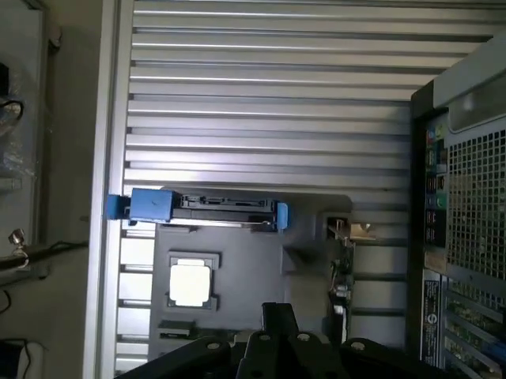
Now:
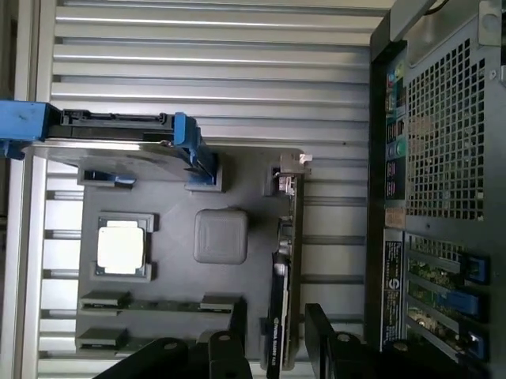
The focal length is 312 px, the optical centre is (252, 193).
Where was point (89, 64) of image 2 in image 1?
[159, 117]
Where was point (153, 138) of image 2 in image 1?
[256, 219]
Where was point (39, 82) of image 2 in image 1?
[116, 134]
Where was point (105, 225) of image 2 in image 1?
[176, 263]
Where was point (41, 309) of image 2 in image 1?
[117, 333]
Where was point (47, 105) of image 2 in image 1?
[173, 193]
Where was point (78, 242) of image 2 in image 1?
[150, 275]
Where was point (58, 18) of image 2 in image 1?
[132, 77]
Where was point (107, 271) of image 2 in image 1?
[177, 303]
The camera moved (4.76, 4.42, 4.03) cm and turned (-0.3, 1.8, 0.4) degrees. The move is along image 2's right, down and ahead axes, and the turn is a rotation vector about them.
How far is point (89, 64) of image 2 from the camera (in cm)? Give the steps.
In image 1: (159, 117)
Lens distortion: small
With the camera's turn undone = (159, 117) rotated by (0.3, -1.8, -0.4) degrees = (148, 115)
Shift in x = 148 - 89 = 59 px
Pixels from centre = 148 - 252 = -104 px
Depth = (focal length * move right - pixels from centre * move ahead) / shift = (312 * 4.76 - (-104) * 4.03) / 59 = (1485.12 - (-419.12)) / 59 = 1904.24 / 59 = 32.3 cm
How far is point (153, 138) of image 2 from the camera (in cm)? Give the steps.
In image 1: (256, 219)
Lens distortion: small
With the camera's turn undone = (256, 219) rotated by (0.3, -1.8, -0.4) degrees = (246, 217)
Shift in x = 246 - 153 = 93 px
Pixels from centre = 246 - 252 = -6 px
Depth = (focal length * move right - pixels from centre * move ahead) / shift = (312 * 4.76 - (-6) * 4.03) / 93 = (1485.12 - (-24.18)) / 93 = 1509.3 / 93 = 16.2 cm
